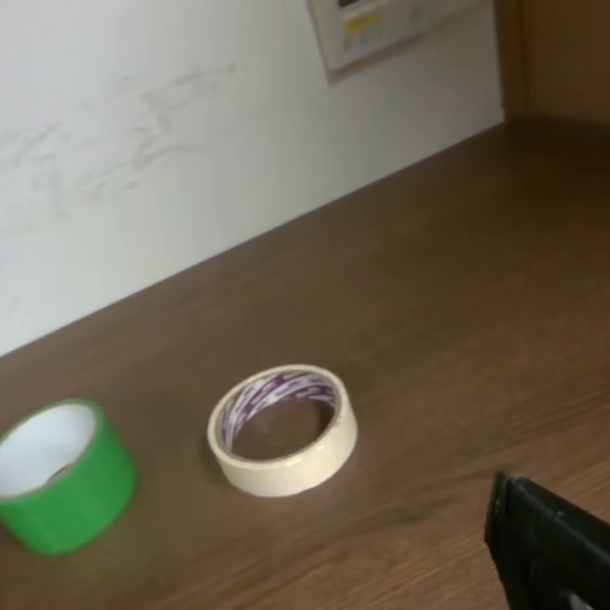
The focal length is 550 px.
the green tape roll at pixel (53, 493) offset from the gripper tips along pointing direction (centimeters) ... 17.2
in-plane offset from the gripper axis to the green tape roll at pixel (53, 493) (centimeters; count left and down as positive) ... 10.3, 16.3
